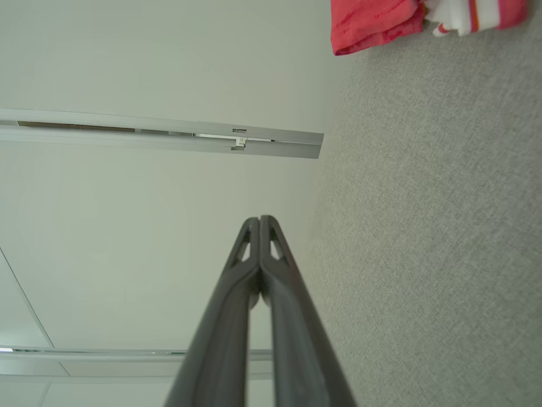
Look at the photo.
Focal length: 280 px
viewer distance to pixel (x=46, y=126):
66.1 centimetres
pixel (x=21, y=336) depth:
114.3 centimetres
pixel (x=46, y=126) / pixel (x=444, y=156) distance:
85.0 centimetres
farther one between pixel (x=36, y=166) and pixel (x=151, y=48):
pixel (x=36, y=166)
